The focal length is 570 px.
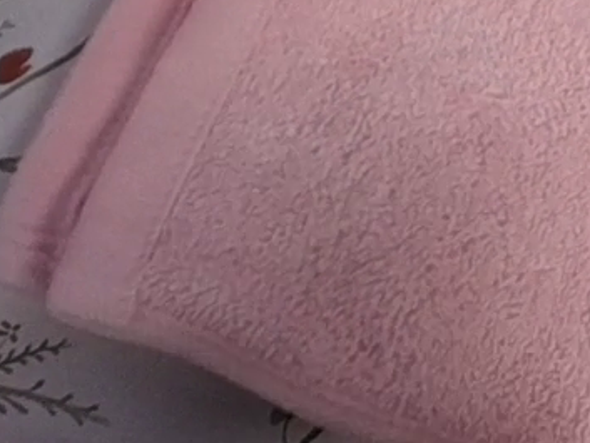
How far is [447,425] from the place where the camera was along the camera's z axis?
110mm

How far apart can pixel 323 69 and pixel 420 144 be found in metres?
0.028

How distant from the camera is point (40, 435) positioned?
0.103 meters

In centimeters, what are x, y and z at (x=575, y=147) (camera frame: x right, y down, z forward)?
(6.9, -1.9, 12.9)

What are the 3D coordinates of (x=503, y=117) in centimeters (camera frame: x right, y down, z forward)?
(5.0, -2.5, 12.8)

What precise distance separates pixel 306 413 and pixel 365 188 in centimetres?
4.8

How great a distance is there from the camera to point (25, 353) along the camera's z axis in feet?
0.351

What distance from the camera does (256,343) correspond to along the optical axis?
11.0cm

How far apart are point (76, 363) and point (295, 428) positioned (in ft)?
0.152

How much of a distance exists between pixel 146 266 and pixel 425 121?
0.225 feet

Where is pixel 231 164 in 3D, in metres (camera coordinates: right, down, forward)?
(-0.013, -0.012, 0.119)

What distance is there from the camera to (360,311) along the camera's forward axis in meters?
0.114

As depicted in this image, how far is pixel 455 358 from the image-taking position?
0.113m

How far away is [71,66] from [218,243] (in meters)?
0.055

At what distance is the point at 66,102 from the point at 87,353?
5.5cm

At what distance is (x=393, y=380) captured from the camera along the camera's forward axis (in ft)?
0.364

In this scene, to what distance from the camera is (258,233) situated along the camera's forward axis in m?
0.116

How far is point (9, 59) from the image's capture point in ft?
0.400
